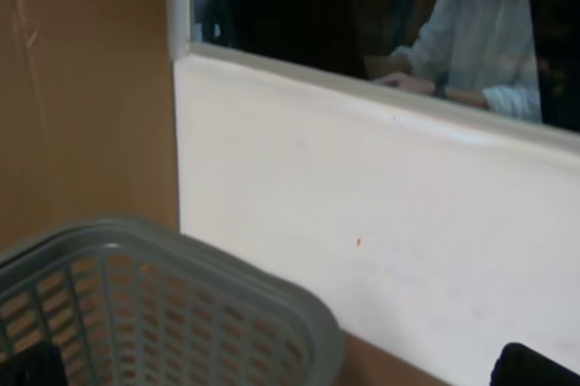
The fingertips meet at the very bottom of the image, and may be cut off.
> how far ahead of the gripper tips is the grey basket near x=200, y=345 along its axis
28.7 cm
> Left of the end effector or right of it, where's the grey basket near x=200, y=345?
left
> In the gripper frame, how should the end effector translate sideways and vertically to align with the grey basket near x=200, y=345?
7.9 cm left and 26.0 cm down
